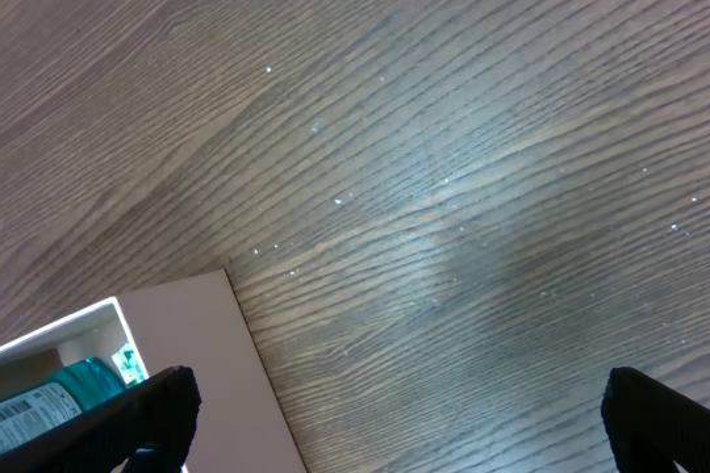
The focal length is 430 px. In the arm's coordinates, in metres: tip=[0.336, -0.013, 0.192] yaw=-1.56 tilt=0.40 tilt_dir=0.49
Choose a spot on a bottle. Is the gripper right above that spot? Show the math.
Bottle: pixel (23, 415)
Spot straight below the gripper: (452, 264)
Error right in the image: about -0.287 m
Error up in the image: about -0.107 m
Image right, in the arm's axes = (cos(yaw), sin(yaw)) = (cos(-1.56), sin(-1.56)) = (0.011, -1.000)
Image up, in the arm's axes = (-sin(yaw), cos(yaw)) = (1.000, 0.011)
Move = error right * image right + error up * image up = -0.287 * (0.011, -1.000) + (-0.107) * (1.000, 0.011) = (-0.110, 0.286) m
Target = tip + move = (0.336, -0.013) + (-0.110, 0.286) = (0.226, 0.273) m
Length of the move = sqrt((-0.110)^2 + 0.286^2) = 0.306 m
Lined up (within 0.02 m)? 0.306 >= 0.02, so no
